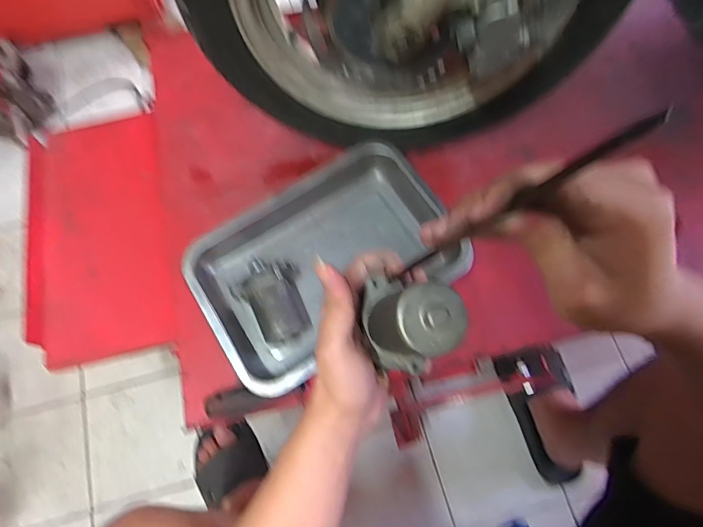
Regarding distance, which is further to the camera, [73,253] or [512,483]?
[512,483]

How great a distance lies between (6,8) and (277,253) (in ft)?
3.469

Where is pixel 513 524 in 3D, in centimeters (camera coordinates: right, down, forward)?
(26.5, 42.9, 76.2)

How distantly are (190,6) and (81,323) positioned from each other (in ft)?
1.258

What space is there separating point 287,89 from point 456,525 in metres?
0.725

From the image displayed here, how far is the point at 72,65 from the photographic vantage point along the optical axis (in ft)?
3.472

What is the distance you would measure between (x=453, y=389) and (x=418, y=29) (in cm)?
61.6

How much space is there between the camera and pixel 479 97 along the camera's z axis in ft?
1.760

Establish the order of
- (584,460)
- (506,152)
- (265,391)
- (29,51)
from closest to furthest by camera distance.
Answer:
1. (265,391)
2. (506,152)
3. (584,460)
4. (29,51)

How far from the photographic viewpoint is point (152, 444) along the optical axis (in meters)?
0.816

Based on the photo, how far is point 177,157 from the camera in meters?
0.636

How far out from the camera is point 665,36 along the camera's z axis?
2.081 feet

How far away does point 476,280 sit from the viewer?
534 millimetres

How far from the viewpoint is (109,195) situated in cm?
61.0

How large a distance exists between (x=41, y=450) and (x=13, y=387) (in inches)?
5.36

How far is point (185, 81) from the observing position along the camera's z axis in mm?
689

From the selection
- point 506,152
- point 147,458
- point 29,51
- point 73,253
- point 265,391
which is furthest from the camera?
point 29,51

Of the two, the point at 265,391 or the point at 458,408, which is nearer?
the point at 265,391

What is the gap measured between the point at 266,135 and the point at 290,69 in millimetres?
142

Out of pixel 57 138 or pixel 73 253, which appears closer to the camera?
pixel 73 253

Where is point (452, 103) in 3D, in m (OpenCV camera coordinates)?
(0.120, -0.192, 0.547)

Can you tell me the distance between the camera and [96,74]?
1039 mm

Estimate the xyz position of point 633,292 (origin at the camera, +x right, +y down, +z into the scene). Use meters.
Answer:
(0.137, 0.014, 0.225)
